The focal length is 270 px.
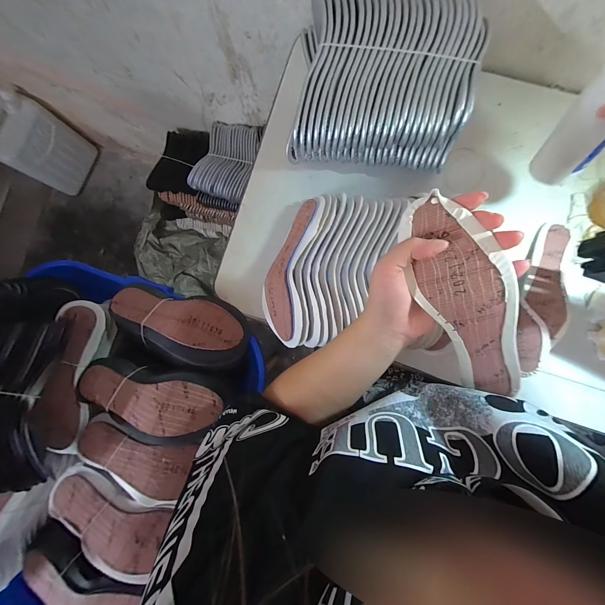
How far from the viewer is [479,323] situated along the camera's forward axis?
0.801 ft

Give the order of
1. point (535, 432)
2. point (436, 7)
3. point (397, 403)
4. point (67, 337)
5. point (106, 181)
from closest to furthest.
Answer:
point (535, 432), point (397, 403), point (436, 7), point (67, 337), point (106, 181)

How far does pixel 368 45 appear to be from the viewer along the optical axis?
337 millimetres

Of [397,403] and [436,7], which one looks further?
[436,7]

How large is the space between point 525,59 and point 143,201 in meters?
1.32

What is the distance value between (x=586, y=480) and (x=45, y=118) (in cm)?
147.1

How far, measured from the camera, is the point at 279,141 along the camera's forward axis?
451mm

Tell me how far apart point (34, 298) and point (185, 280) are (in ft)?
2.39

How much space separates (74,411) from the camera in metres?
0.41

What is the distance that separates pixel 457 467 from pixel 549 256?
39.1 cm

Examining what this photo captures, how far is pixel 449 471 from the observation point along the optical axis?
221 mm

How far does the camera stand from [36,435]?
0.36m

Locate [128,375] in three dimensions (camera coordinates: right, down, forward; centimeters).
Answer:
(-26.6, 11.1, 41.8)

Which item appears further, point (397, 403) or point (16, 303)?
point (16, 303)

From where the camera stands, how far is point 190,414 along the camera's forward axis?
1.323ft

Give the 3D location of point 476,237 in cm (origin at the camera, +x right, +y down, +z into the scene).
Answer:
(14.5, -5.4, 22.6)

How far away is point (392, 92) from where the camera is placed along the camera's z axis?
1.111 feet

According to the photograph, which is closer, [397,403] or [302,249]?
[397,403]

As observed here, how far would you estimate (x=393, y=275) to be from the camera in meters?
0.24

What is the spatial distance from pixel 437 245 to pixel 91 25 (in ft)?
2.82

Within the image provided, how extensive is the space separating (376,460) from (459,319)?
141mm

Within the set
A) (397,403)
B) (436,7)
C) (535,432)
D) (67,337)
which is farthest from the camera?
(67,337)

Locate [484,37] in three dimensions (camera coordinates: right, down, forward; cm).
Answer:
(22.5, -32.7, 33.7)
